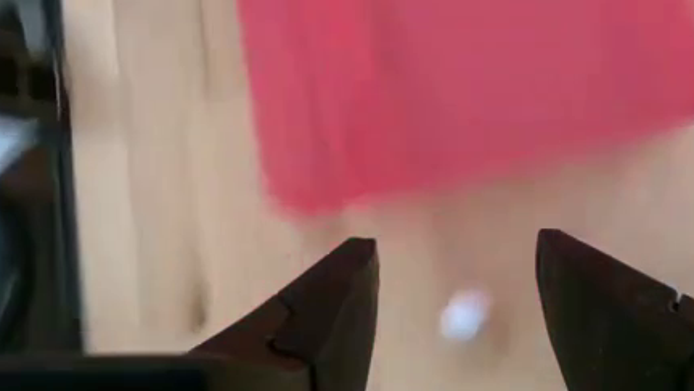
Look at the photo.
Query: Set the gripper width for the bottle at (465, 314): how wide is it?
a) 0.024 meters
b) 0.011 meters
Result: a
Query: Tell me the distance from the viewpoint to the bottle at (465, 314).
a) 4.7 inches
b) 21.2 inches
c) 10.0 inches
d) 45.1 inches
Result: c
